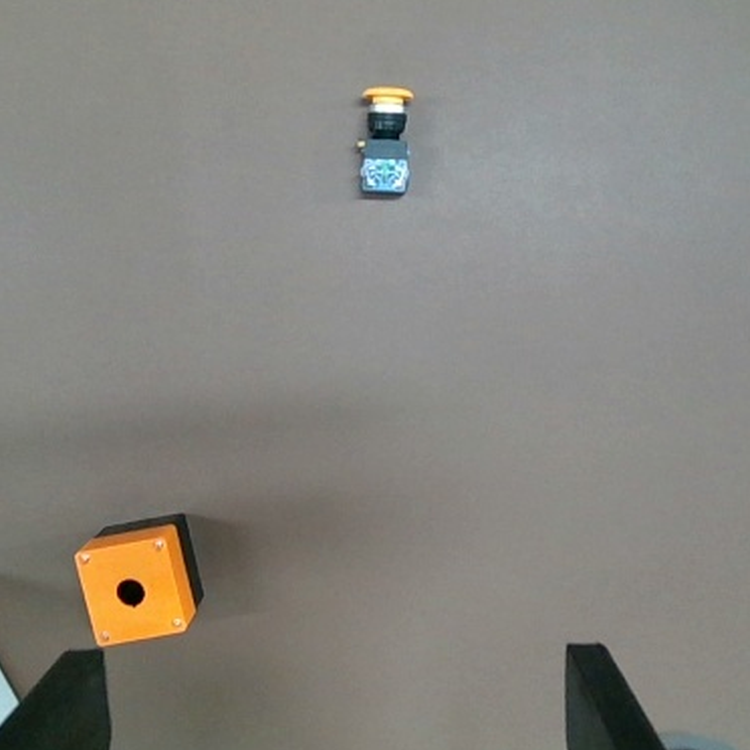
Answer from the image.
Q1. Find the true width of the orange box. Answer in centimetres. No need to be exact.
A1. 9 cm

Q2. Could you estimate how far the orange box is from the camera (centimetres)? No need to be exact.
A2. 59 cm

